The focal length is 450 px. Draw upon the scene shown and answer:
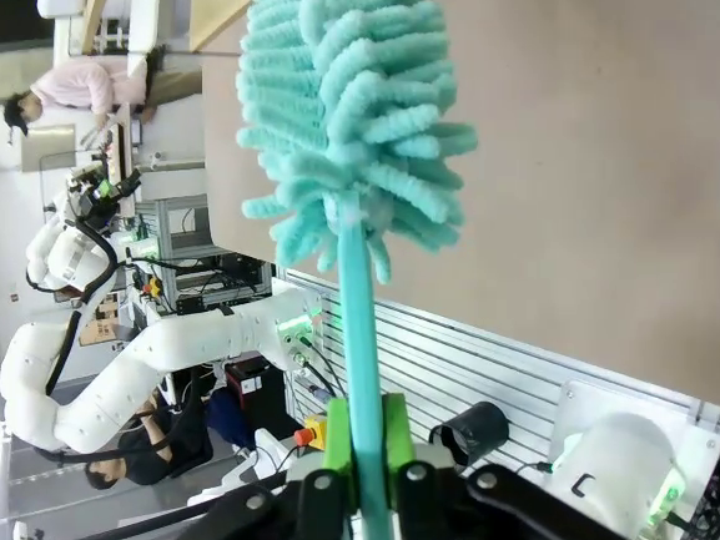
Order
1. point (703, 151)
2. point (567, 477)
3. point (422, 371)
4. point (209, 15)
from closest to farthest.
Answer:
point (703, 151) < point (567, 477) < point (209, 15) < point (422, 371)

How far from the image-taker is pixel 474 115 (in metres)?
0.445

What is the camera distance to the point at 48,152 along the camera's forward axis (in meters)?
4.812

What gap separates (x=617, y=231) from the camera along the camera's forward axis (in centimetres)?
34.5

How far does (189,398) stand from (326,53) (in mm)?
2714

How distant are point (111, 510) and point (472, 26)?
15.051ft

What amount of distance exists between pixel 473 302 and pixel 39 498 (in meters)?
4.757

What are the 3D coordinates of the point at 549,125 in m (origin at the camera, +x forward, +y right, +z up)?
(0.378, 0.175, 0.135)

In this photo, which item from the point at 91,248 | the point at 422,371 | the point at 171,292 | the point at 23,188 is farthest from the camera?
the point at 23,188

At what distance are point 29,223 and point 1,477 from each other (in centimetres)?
319.1

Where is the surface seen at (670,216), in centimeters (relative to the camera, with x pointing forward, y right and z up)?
(30.3, 25.1, 4.6)

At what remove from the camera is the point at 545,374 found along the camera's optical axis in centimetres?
57.7

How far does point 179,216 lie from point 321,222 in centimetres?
254.2

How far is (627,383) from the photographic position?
0.476 m

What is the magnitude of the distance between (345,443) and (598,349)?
341mm

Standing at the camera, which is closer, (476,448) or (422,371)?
(476,448)

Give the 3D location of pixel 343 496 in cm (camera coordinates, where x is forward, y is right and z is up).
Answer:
(9.7, -0.4, -5.4)

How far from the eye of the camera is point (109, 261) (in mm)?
927

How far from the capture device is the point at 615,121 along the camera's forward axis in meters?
0.326

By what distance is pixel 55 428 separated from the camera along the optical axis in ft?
2.305

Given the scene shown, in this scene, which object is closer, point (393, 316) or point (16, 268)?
point (393, 316)

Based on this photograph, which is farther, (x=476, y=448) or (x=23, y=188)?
(x=23, y=188)

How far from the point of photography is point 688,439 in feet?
1.312
